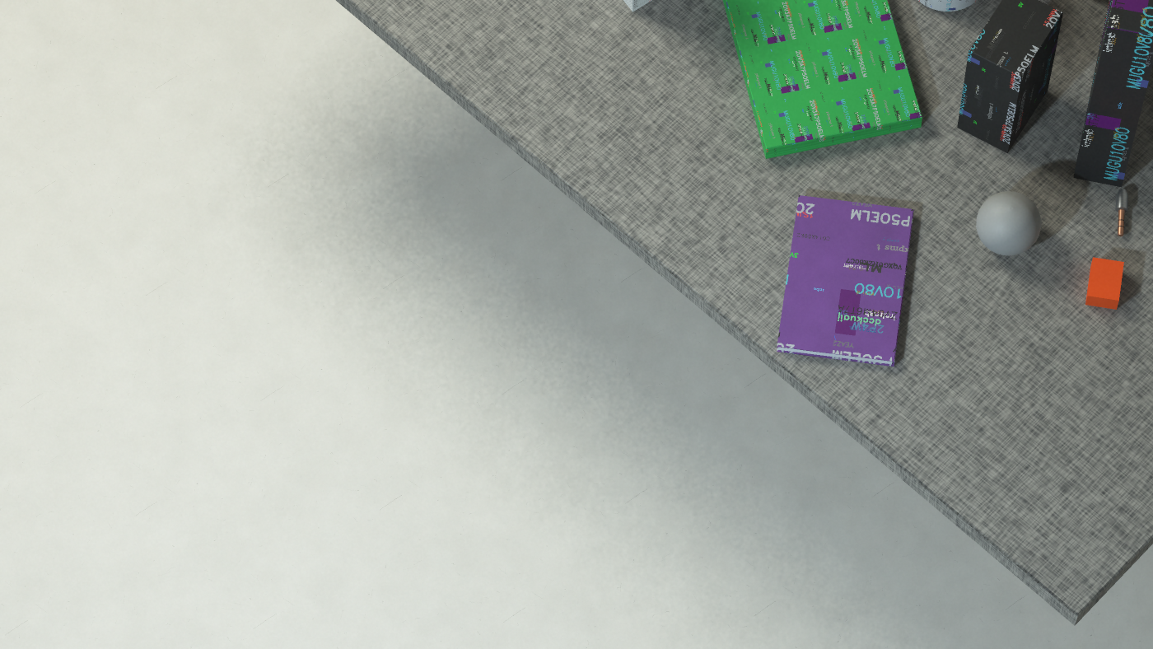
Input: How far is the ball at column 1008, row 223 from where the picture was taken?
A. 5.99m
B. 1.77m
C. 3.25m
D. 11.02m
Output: C
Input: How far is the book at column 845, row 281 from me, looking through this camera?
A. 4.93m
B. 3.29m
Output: B
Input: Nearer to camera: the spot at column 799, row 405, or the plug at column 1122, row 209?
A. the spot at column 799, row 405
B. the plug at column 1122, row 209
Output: B
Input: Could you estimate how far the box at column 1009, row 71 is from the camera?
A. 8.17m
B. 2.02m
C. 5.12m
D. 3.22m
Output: D
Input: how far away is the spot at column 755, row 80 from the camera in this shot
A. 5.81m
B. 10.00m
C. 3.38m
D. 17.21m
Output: C
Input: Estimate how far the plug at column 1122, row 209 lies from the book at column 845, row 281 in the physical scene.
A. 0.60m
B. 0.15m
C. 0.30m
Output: C
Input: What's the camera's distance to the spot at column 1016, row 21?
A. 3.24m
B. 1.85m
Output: A
